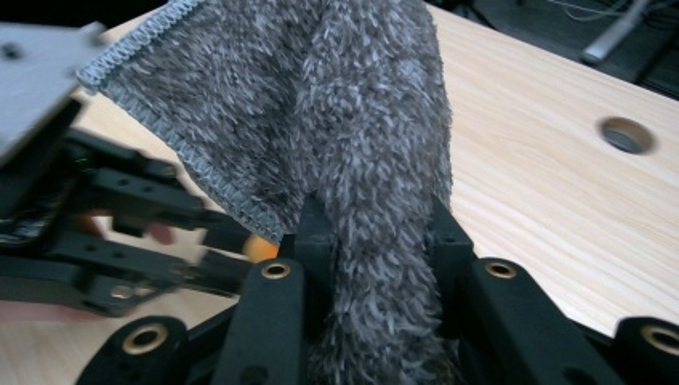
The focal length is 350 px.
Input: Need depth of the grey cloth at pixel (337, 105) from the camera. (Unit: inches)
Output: 3.5
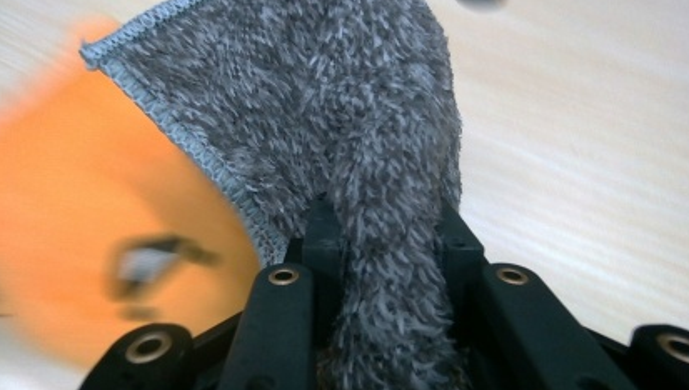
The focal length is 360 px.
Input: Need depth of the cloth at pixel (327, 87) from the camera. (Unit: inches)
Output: 4.1
